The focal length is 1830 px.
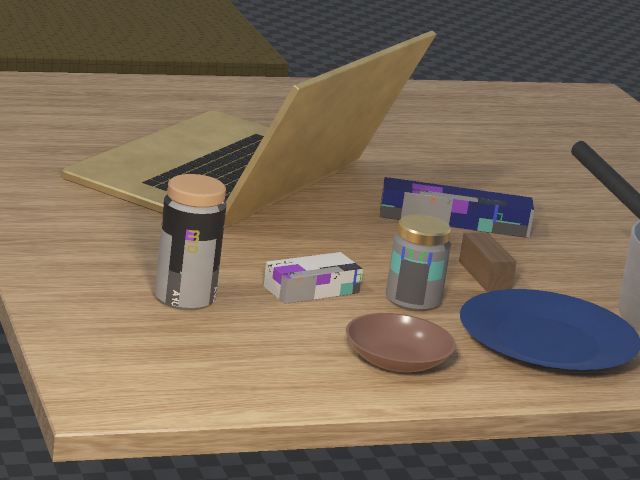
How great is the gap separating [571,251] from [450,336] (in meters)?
0.39

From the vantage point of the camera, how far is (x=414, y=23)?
6.38 metres

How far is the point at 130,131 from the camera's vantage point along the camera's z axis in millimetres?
2440

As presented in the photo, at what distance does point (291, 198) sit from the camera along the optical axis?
2.29 meters

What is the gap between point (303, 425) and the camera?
1751 millimetres

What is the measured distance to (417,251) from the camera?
6.523 ft

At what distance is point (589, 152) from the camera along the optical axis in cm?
222.4

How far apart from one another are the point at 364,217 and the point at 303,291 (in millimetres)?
282

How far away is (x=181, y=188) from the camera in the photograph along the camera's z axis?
190.5 cm

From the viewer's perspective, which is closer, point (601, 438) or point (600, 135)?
point (600, 135)

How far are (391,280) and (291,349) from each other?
0.590 feet

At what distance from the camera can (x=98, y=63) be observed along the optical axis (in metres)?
3.75

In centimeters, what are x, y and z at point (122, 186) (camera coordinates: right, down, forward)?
(-23.9, -6.5, 222.1)

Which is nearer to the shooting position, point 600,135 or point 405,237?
point 405,237

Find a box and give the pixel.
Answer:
(458, 206)

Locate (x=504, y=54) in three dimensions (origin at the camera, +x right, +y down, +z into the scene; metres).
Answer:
(0.620, -0.623, 6.161)

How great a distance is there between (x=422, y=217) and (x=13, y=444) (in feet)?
5.10

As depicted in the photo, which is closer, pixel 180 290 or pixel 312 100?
pixel 180 290
